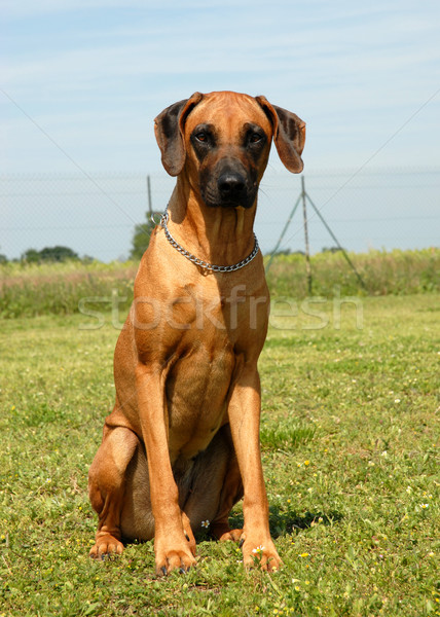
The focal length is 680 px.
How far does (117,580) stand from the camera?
3094 mm

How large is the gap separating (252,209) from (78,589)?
6.58 feet

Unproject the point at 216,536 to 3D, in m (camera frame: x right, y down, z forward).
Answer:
(-0.02, 1.25, 3.72)

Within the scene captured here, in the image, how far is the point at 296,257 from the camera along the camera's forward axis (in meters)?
17.6

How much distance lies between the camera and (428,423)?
208 inches

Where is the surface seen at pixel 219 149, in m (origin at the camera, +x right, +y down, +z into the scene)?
(0.00, -0.78, 3.32)

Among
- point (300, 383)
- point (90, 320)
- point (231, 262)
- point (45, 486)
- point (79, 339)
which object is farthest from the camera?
point (90, 320)

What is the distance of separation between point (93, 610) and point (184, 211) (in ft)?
6.34

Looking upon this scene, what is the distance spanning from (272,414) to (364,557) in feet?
9.10

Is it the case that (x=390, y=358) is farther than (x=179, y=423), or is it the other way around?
(x=390, y=358)

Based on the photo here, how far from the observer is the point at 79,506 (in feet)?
13.2

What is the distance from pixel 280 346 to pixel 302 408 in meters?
3.46

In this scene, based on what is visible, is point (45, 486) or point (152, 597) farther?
point (45, 486)

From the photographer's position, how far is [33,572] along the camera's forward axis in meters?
3.14

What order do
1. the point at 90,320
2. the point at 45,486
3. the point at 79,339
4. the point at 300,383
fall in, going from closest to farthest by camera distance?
1. the point at 45,486
2. the point at 300,383
3. the point at 79,339
4. the point at 90,320

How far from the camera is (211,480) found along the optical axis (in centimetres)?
374

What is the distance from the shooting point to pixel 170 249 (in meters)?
3.44

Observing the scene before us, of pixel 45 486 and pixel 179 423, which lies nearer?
pixel 179 423

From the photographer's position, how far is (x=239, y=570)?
308 cm

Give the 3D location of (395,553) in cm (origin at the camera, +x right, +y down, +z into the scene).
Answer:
(81, 114, 315)

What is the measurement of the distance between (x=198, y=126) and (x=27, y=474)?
8.36 ft

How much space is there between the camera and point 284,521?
3.71 meters

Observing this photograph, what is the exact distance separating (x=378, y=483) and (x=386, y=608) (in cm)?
149
